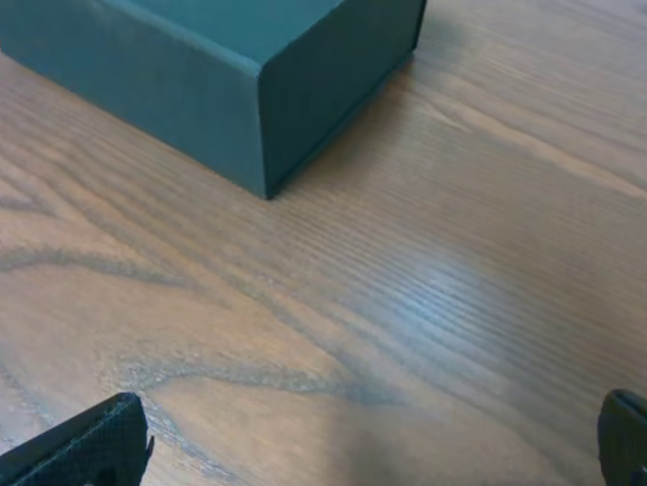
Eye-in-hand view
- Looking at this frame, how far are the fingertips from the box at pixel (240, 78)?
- The gap from the gripper tips to the box at pixel (240, 78) is around 154 millimetres.
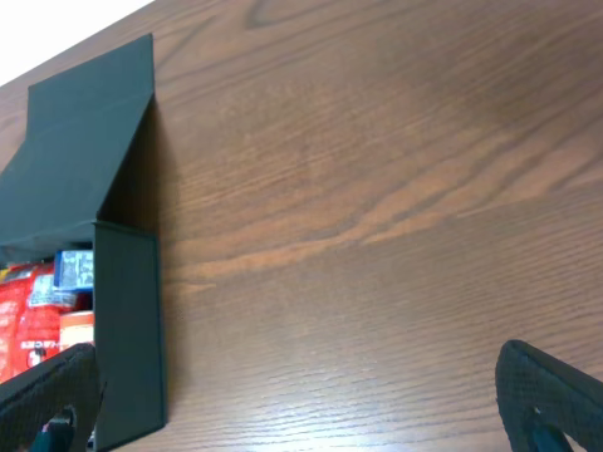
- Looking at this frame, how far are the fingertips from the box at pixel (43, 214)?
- The gap from the gripper tips to the box at pixel (43, 214) is around 370 millimetres.
